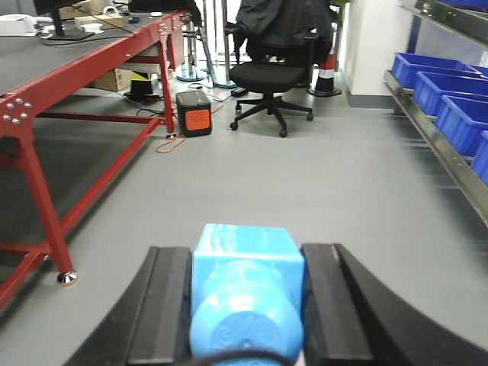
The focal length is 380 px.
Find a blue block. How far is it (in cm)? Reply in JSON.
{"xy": [244, 306], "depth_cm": 8.3}
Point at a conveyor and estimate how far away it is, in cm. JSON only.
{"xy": [444, 146], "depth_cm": 179.4}
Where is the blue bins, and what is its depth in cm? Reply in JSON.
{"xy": [450, 100], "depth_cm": 184.9}
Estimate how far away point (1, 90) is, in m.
1.215
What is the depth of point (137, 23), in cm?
228.2
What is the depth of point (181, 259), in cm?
10.1
